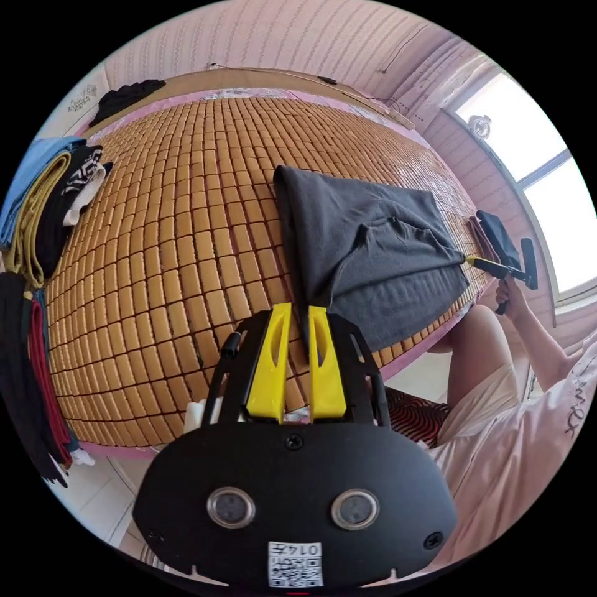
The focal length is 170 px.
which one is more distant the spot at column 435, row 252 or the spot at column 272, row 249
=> the spot at column 435, row 252
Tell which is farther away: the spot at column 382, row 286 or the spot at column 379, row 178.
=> the spot at column 379, row 178
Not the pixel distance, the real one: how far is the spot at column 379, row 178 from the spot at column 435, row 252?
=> 241 mm
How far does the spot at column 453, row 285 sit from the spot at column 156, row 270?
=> 601 mm
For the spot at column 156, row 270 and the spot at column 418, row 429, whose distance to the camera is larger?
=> the spot at column 418, row 429
